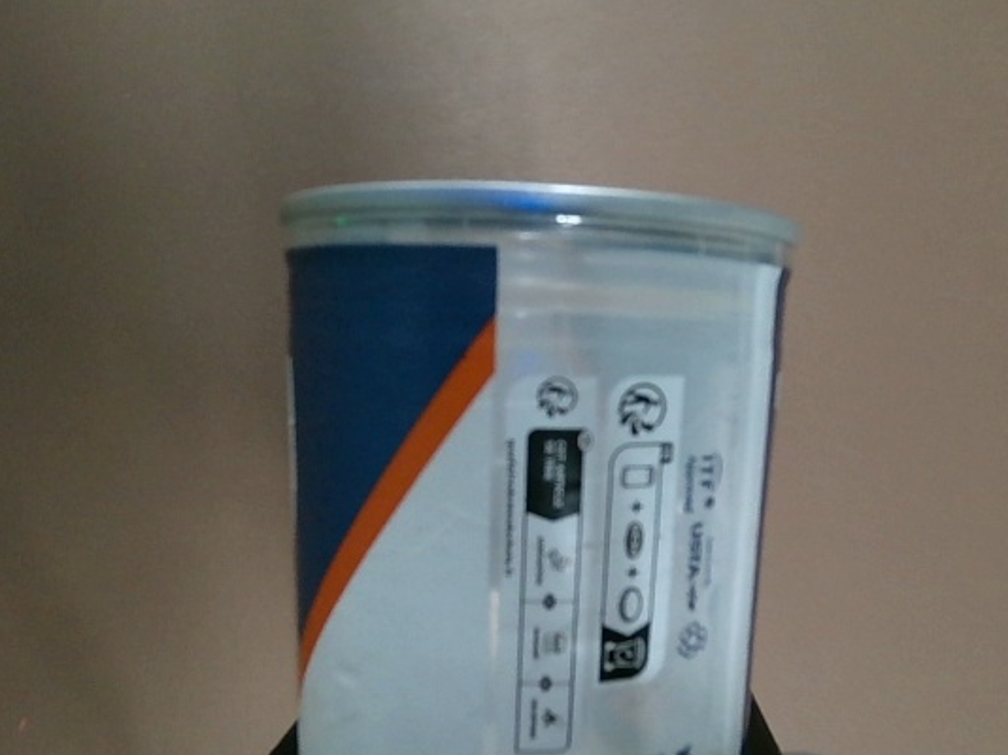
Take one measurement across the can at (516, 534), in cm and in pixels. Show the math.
Physical size ≈ 6.6 cm
Endpoints: (297, 534), (757, 534)
Size in the image = 757 − 297 = 460 px
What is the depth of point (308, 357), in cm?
9.6
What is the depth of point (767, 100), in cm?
26.6
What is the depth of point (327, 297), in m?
0.093
